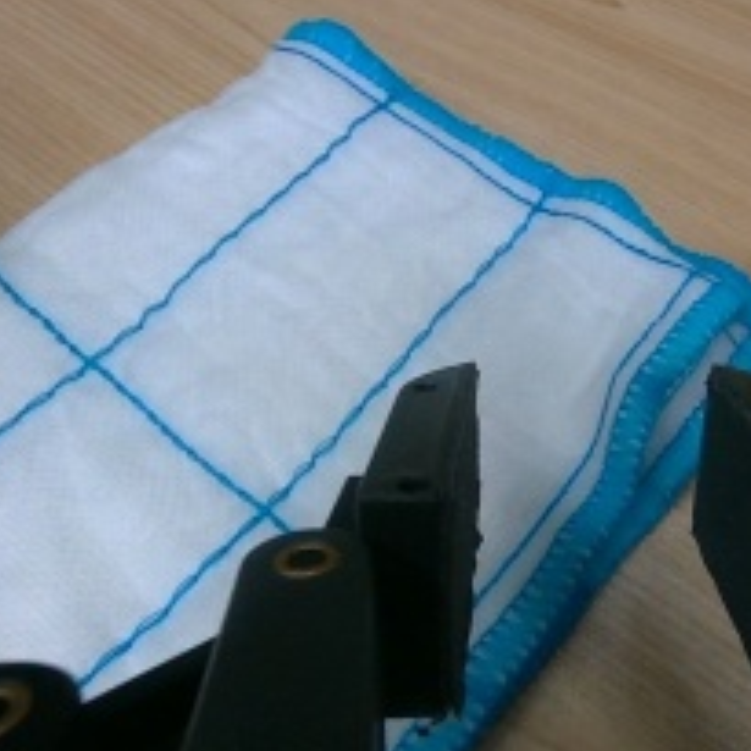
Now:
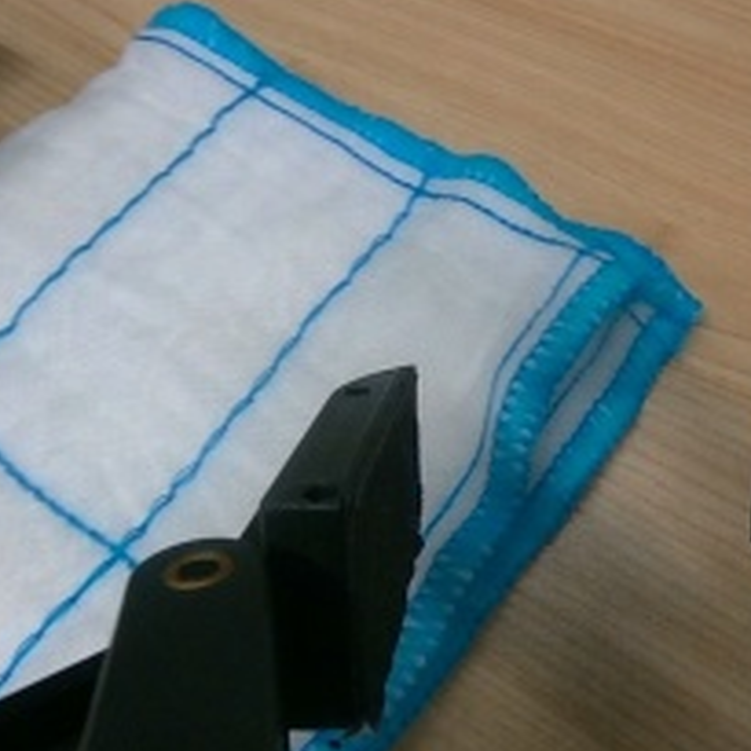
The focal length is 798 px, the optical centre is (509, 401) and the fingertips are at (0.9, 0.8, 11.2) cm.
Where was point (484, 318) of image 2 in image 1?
[600, 326]
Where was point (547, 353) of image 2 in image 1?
[662, 360]
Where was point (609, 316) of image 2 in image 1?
[715, 333]
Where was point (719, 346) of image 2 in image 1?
out of view
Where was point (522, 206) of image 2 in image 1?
[636, 228]
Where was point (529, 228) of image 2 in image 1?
[643, 248]
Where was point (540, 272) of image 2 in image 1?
[654, 288]
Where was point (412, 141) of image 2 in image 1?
[531, 161]
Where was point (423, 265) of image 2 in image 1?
[545, 274]
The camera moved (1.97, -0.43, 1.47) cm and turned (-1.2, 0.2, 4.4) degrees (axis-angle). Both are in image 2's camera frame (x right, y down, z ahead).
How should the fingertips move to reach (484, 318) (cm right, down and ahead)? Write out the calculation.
Match in image 1: (600, 326)
Lens distortion: small
Without the rotation = (600, 326) rotated by (1.2, -0.2, -4.4) degrees = (591, 302)
Disparity in x = 591 − 484 = 107 px
Pixels from centre = 591 − 509 = 82 px
Depth = (focal length × move right − pixels from centre × move ahead) ÷ disparity = (798 × 1.97 − 82 × 1.47) ÷ 107 = (1572.06 − 120.54) ÷ 107 = 1451.52 ÷ 107 = 13.6 cm
Right of the camera = (x − centre x) × depth ÷ focal length = (484 − 509) × 13.6 ÷ 798 = -0.4 cm
Down from the camera = (y − centre y) × depth ÷ focal length = (318 − 401) × 13.6 ÷ 798 = -1.4 cm
Offset = (right, down, depth) − fingertips = (-0.4, -1.4, 13.6) − (0.9, 0.8, 11.2) = (-1.3, -2.2, 2.4) cm
Is that point where the fingertips would close? no
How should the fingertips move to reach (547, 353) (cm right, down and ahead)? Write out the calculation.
Match in image 1: (662, 360)
Lens distortion: small
Without the rotation = (662, 360) rotated by (1.2, -0.2, -4.4) degrees = (655, 332)
Disparity in x = 655 − 547 = 108 px
Pixels from centre = 655 − 509 = 146 px
Depth = (focal length × move right − pixels from centre × move ahead) ÷ disparity = (798 × 1.97 − 146 × 1.47) ÷ 108 = (1572.06 − 214.62) ÷ 108 = 1357.44 ÷ 108 = 12.6 cm
Right of the camera = (x − centre x) × depth ÷ focal length = (547 − 509) × 12.6 ÷ 798 = 0.6 cm
Down from the camera = (y − centre y) × depth ÷ focal length = (353 − 401) × 12.6 ÷ 798 = -0.8 cm
Offset = (right, down, depth) − fingertips = (0.6, -0.8, 12.6) − (0.9, 0.8, 11.2) = (-0.3, -1.6, 1.4) cm
Is that point where the fingertips would close? no
